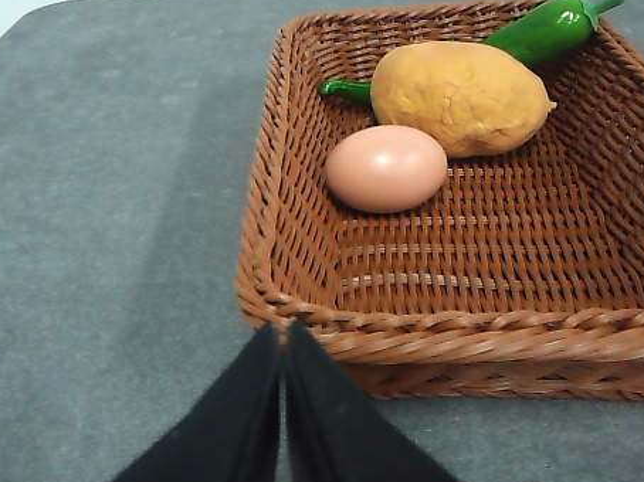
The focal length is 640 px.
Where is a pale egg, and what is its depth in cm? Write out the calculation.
Position in the image: (386, 166)
Edges: (325, 169), (447, 169)
Apparent size = 447 - 325 = 122 px
Physical size ≈ 5.9 cm
Depth = focal length · physical size / apparent size = 640 · 5.9 / 122 = 31.0 cm
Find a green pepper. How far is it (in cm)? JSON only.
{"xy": [549, 29], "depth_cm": 36.4}
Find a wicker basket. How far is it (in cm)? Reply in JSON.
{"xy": [485, 335], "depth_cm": 19.0}
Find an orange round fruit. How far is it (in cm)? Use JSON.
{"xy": [460, 97], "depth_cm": 32.3}
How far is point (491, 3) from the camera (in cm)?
41.4
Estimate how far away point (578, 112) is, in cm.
36.0
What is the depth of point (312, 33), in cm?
42.2
